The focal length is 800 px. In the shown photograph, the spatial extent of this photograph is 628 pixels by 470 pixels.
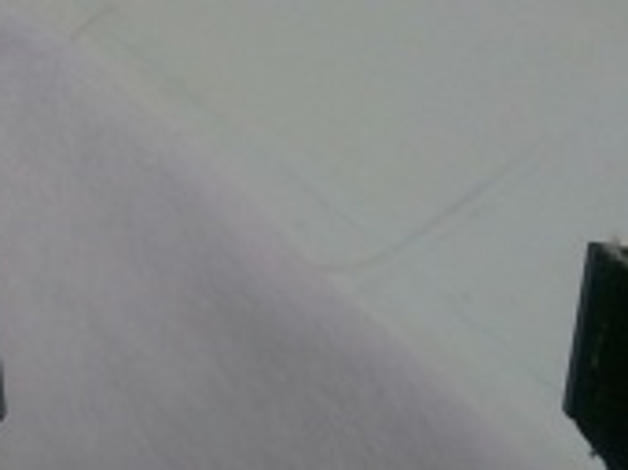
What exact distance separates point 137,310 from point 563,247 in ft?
0.388

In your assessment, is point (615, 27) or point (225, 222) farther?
point (615, 27)

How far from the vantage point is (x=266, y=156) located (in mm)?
248

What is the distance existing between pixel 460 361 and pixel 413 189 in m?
0.058

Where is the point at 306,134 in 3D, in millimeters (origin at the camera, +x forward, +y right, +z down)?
(255, -3, -32)

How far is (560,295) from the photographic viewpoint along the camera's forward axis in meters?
0.222

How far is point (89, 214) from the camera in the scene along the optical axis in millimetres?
229

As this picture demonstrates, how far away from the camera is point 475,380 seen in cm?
20.4

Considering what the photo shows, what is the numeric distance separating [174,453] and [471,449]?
2.76 inches

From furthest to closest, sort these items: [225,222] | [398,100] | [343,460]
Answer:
[398,100] > [225,222] > [343,460]

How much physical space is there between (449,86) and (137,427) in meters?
0.152

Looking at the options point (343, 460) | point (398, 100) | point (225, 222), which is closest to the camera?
point (343, 460)

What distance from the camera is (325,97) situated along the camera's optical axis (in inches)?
10.45

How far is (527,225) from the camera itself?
0.236 m

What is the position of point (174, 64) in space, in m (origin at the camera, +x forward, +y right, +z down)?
(0.273, -0.048, -0.059)

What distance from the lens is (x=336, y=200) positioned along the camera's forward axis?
238 millimetres

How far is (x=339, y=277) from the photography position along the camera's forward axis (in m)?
0.221

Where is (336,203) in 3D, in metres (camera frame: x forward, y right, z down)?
(0.237, 0.006, -0.009)

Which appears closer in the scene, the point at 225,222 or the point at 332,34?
the point at 225,222

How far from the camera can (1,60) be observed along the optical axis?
27.0cm

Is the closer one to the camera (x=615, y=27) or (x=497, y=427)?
(x=497, y=427)

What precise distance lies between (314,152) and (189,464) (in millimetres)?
107

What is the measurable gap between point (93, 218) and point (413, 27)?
134 mm
